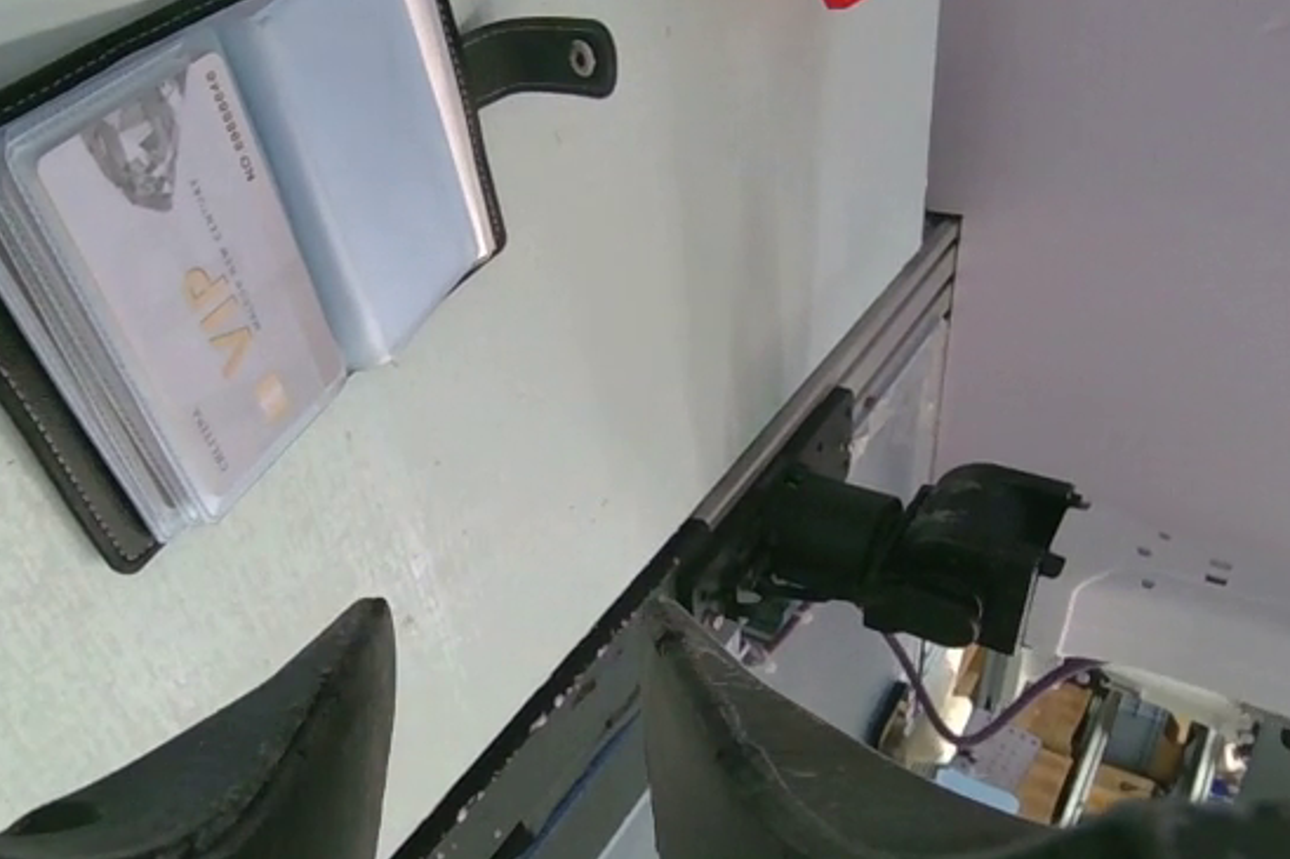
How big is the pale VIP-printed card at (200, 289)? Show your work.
Real size ≈ 8.5 cm
Edges: (125, 104), (267, 453)
Size in the image = √((267 - 125)² + (453 - 104)²) = 377 px
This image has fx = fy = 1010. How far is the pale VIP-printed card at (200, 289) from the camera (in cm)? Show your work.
Distance = focal length × real size / size in the image = 1010 × 8.5 / 377 = 22.8 cm
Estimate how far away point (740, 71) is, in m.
0.42
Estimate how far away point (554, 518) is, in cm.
40.0
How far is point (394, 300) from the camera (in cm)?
27.7
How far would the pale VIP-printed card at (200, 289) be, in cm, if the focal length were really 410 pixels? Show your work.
Distance = focal length × real size / size in the image = 410 × 8.5 / 377 = 9.2 cm
